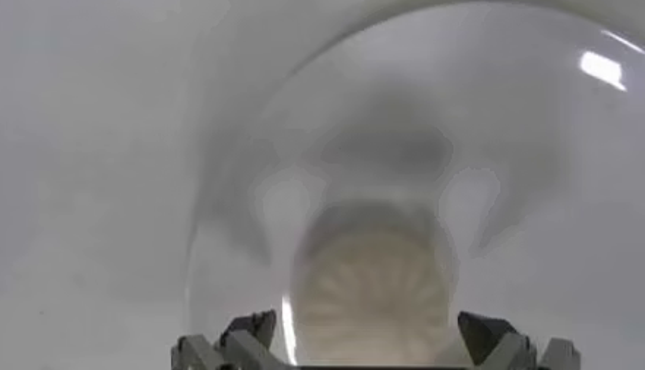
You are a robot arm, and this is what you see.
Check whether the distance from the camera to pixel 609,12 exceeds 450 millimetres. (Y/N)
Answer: N
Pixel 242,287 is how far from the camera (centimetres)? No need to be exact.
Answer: 26 centimetres
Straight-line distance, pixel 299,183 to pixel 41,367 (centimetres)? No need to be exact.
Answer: 18 centimetres
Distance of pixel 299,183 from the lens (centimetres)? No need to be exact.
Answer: 26 centimetres
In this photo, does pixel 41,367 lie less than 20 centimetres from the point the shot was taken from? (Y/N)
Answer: N
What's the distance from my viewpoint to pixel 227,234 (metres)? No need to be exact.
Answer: 0.25 metres
